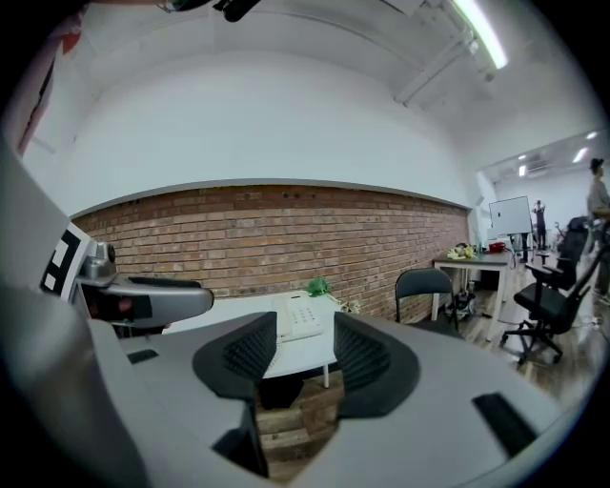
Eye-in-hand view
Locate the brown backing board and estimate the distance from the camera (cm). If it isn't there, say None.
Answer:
None
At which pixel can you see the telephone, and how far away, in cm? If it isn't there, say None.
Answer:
(301, 315), 45.9cm
